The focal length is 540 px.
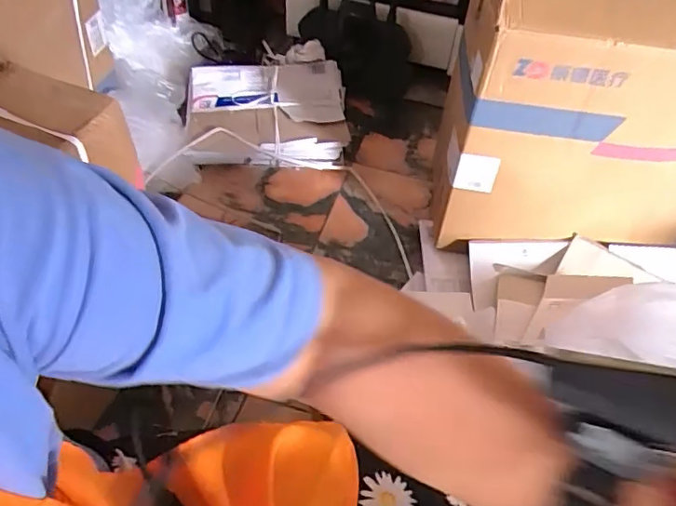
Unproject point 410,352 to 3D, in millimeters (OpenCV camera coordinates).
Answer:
(36, 49, 267)

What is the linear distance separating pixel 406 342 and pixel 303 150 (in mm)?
1195

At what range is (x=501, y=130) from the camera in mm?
1077

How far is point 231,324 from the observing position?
252 millimetres

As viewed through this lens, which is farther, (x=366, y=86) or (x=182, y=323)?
(x=366, y=86)

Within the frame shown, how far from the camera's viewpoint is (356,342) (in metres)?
0.28

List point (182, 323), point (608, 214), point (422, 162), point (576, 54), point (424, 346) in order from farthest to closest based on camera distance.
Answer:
point (422, 162), point (608, 214), point (576, 54), point (424, 346), point (182, 323)

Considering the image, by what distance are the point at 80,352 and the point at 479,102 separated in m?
0.96

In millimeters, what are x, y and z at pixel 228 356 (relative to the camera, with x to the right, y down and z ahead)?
(-52, 50, 259)

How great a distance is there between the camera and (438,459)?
0.872 feet

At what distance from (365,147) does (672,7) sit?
806 millimetres

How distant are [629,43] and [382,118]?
0.83 m

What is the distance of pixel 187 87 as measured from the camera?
1543 mm

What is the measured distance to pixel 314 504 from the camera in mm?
442

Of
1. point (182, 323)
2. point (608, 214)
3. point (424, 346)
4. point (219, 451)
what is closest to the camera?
point (182, 323)

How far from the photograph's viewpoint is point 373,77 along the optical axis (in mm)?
1619

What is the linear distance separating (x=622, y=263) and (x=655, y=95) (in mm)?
408

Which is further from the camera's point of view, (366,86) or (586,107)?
(366,86)

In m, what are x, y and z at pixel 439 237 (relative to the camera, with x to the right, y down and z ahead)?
(0.243, -0.037, 1.290)

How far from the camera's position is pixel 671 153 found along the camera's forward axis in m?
1.07

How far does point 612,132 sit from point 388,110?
2.529ft

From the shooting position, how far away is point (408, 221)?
4.608 ft

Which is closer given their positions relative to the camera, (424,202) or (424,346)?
(424,346)
